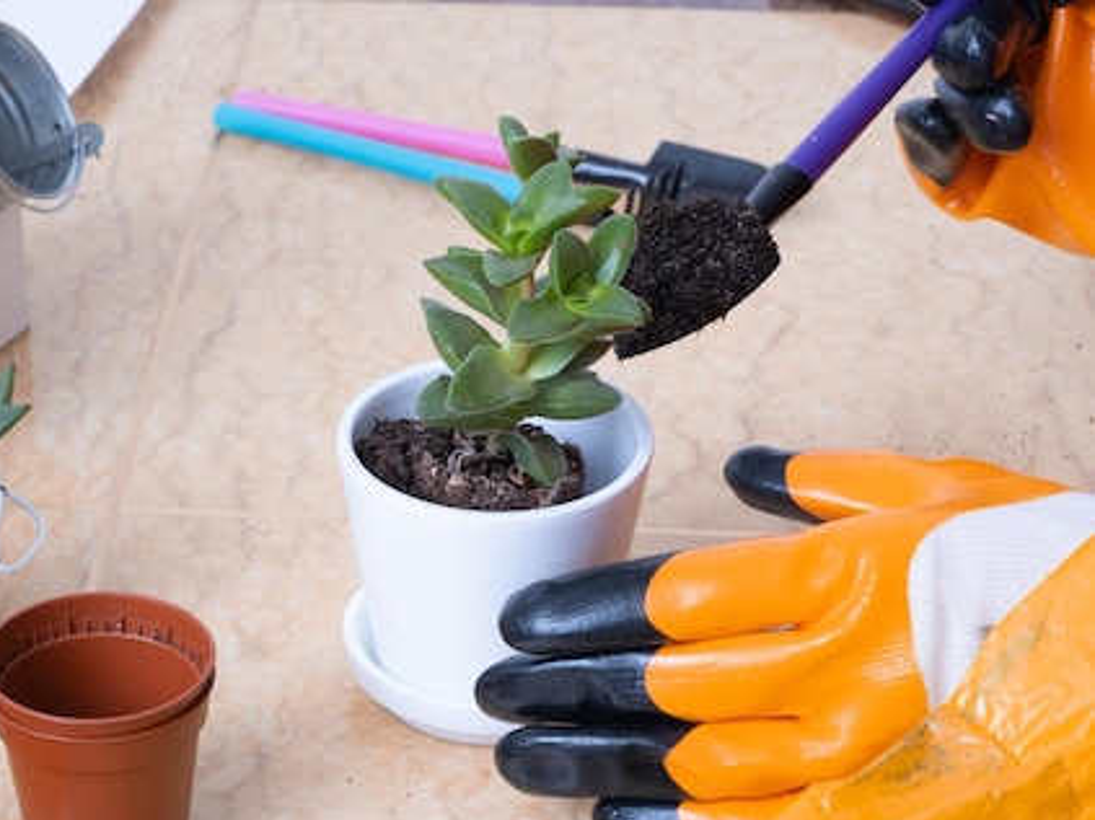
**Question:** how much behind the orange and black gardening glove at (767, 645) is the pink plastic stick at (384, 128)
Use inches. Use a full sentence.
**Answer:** Relative to the camera, the pink plastic stick at (384, 128) is deeper than the orange and black gardening glove at (767, 645) by 15.6 in.

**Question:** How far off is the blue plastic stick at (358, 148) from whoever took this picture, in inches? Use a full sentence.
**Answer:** The blue plastic stick at (358, 148) has a depth from the camera of 50.0 in.

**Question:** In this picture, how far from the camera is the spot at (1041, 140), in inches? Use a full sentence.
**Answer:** From the look of it, the spot at (1041, 140) is 39.1 in from the camera.

